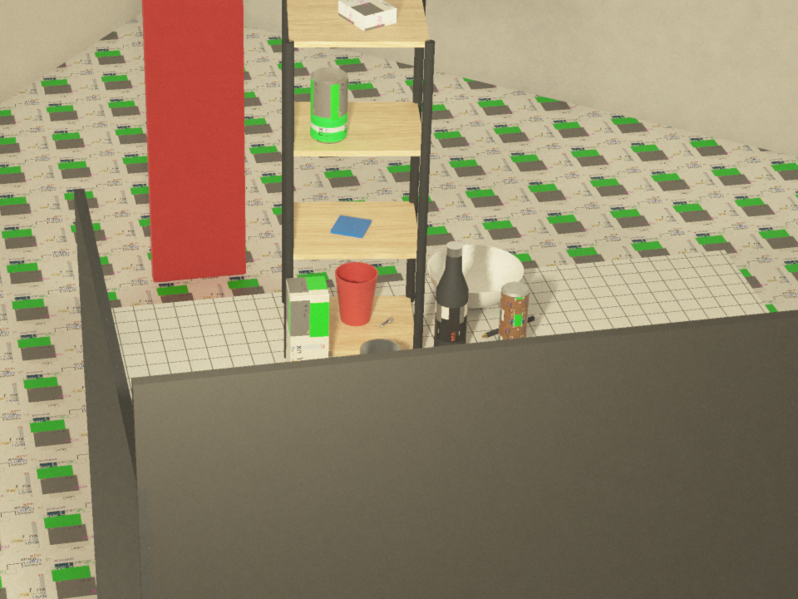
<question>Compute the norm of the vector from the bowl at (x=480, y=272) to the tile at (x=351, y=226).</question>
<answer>about 0.39m</answer>
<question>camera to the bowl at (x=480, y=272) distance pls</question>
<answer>about 4.16m</answer>
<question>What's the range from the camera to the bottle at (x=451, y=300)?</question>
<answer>about 3.84m</answer>
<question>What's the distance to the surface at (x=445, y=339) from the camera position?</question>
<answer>about 3.89m</answer>
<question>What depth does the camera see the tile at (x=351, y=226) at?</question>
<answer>about 3.88m</answer>
